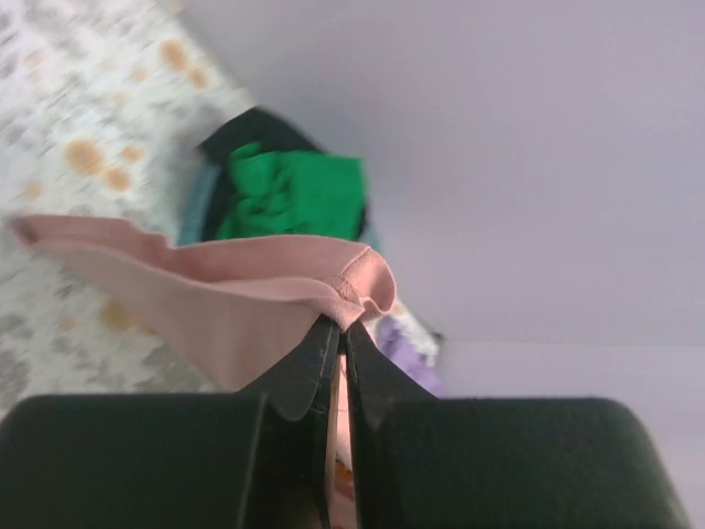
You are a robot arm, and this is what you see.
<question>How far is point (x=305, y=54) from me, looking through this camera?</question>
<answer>About 59.7 cm</answer>
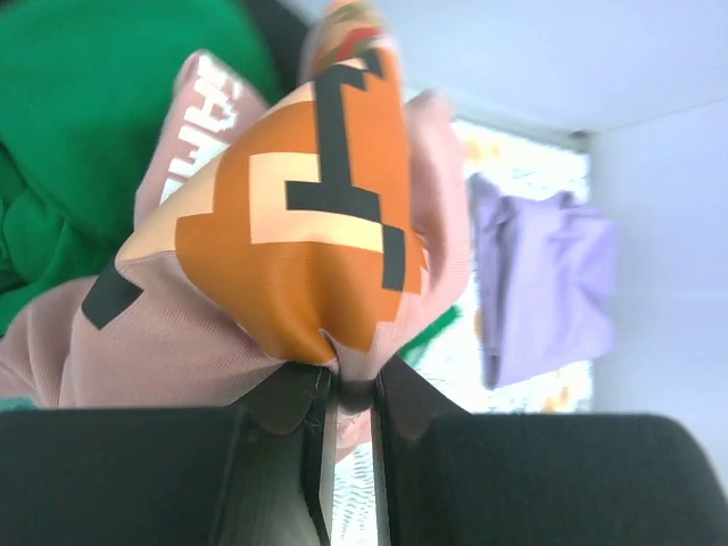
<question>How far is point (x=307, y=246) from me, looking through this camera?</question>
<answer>About 9.4 cm</answer>
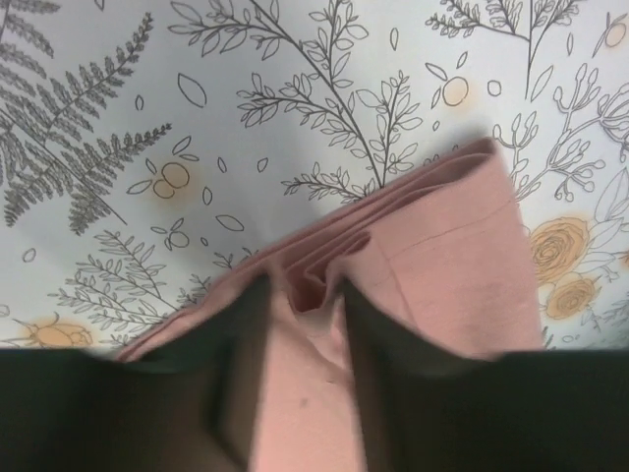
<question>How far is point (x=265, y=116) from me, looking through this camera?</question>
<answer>About 11.7 cm</answer>
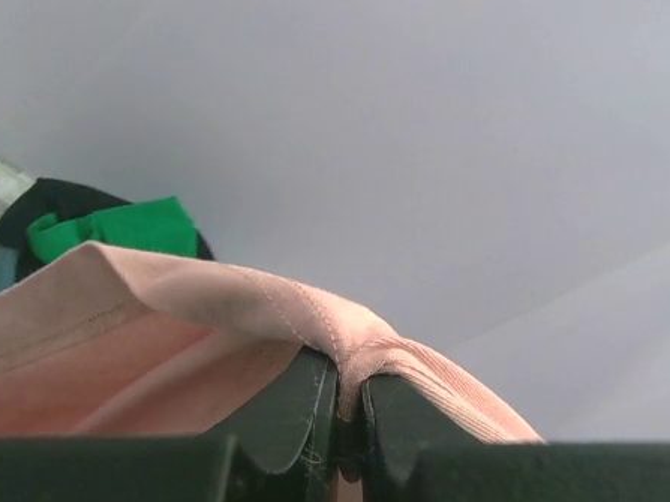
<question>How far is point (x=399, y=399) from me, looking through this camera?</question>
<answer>About 9.5 cm</answer>
